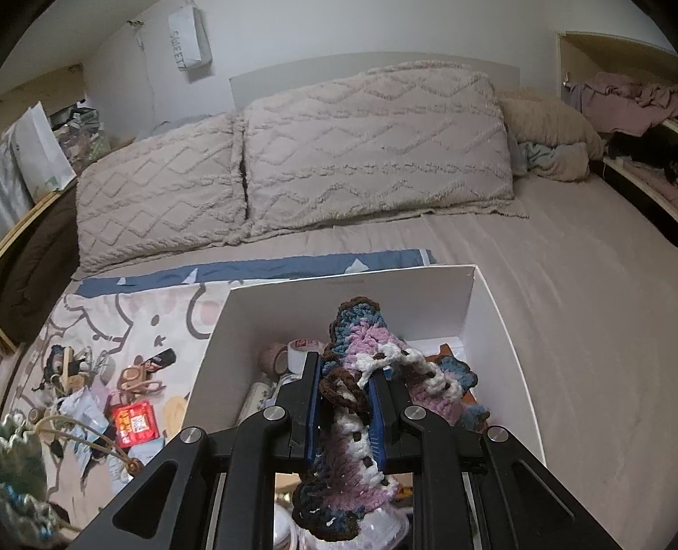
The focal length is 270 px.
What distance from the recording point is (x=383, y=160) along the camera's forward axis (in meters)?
0.565

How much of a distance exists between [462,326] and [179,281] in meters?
0.508

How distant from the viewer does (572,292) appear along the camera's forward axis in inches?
13.34

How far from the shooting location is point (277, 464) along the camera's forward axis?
0.061 meters

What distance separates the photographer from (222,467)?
0.196 feet

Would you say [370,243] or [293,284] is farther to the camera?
[370,243]

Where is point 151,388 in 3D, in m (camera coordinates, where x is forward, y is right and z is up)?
(0.312, -0.281, -0.164)

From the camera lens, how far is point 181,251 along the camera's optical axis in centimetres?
64.0

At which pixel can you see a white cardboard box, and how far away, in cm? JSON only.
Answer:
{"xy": [496, 323], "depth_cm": 20.2}

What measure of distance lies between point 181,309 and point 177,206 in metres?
0.333

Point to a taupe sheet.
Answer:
[585, 297]

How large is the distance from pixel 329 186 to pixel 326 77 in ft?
2.016

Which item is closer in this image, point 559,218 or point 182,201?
point 559,218

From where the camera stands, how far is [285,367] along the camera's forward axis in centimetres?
30.4

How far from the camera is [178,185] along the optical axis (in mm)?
603

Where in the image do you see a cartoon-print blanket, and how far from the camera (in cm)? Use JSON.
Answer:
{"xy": [132, 323], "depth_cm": 42.7}

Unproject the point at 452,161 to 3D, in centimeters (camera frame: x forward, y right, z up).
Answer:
(54.7, 25.5, 26.0)

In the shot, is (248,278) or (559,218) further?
(559,218)

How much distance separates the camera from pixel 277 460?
0.061 metres

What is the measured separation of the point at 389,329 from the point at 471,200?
0.425m
